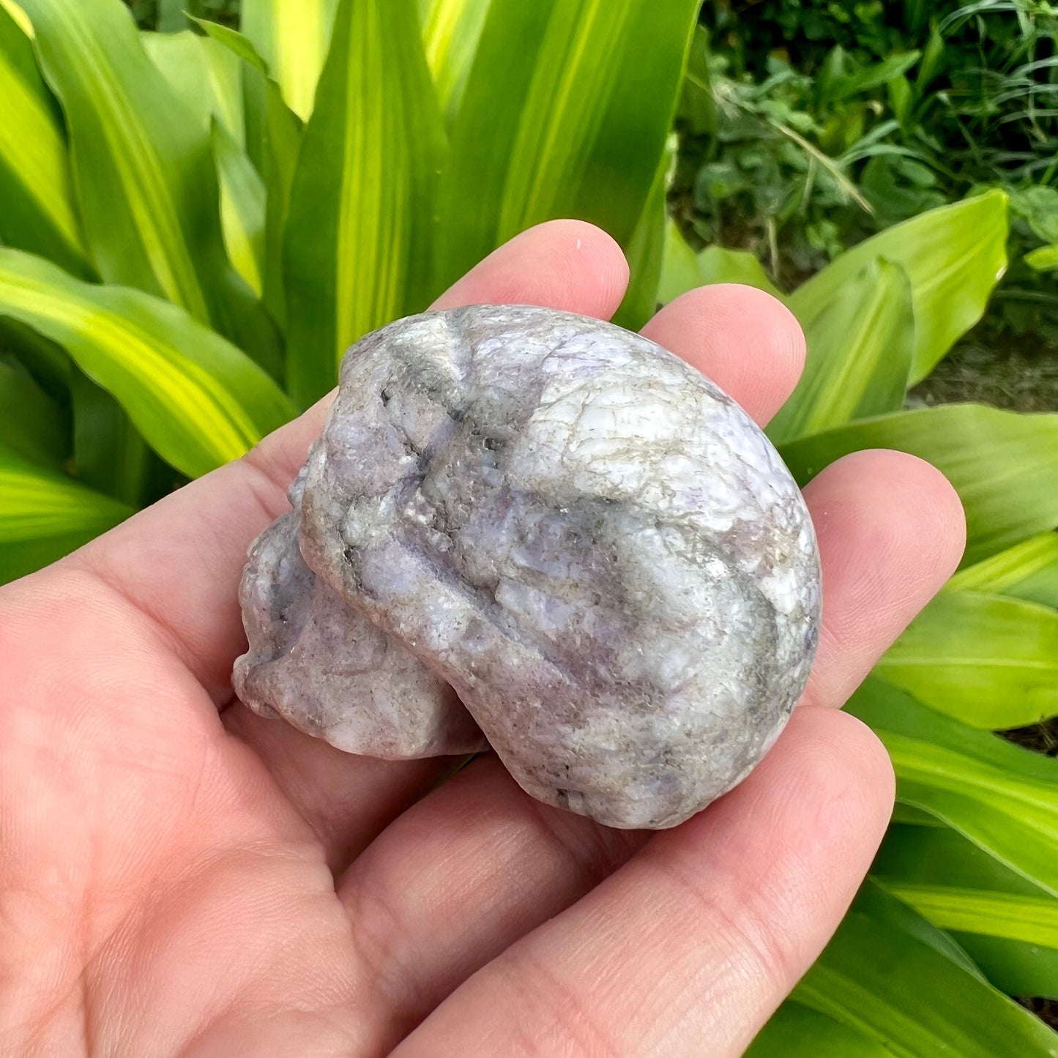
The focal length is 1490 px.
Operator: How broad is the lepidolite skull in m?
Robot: About 0.044 m.
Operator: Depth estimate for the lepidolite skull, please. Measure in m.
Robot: About 0.144 m.
